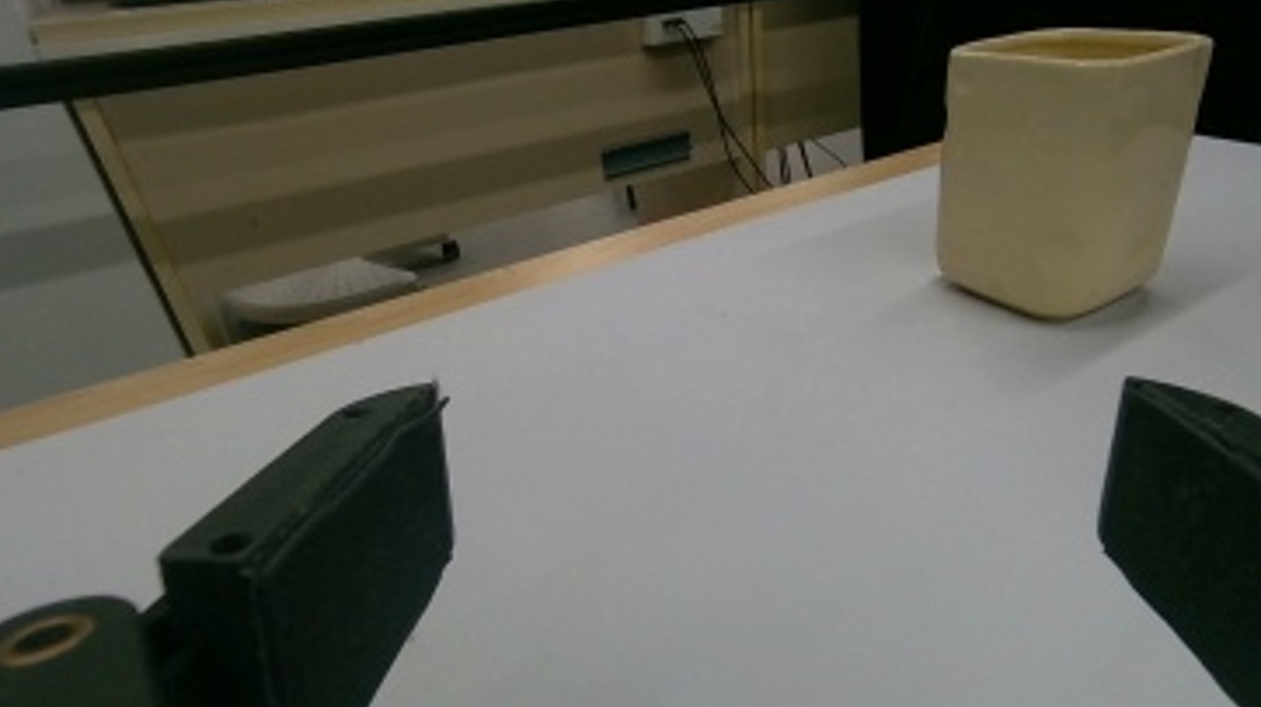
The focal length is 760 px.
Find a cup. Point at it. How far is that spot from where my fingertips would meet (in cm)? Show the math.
Where the fingertips would meet: pixel (762, 422), depth: about 11.4 cm
Cup: pixel (1074, 102), depth: about 28.3 cm
Forward = object depth - fingertip depth = 28.3 - 11.4 = 16.9 cm
Right of the fingertips: about 13.2 cm
Down from the fingertips: about -10.9 cm
Total distance = sqrt(forward^2 + right^2 + down^2) = sqrt(16.9^2 + 13.2^2 + (-10.9)^2) = 24.1 cm
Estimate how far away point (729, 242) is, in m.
0.45
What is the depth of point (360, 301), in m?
1.71
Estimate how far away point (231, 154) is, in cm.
117.7
